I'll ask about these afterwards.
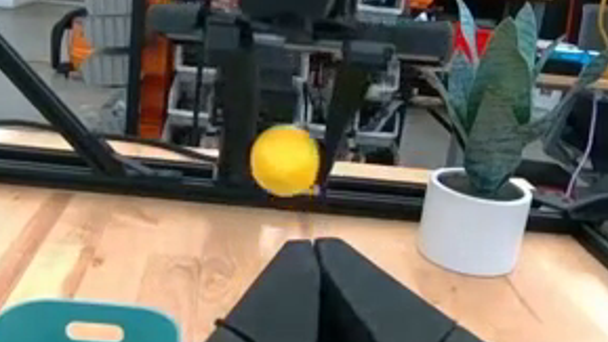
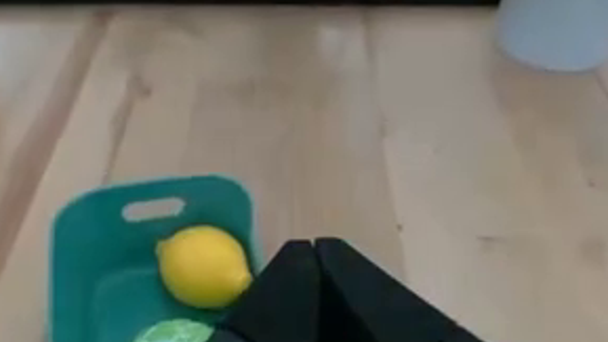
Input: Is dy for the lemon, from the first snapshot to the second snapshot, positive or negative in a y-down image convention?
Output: positive
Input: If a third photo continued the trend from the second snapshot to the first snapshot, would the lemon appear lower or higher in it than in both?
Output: higher
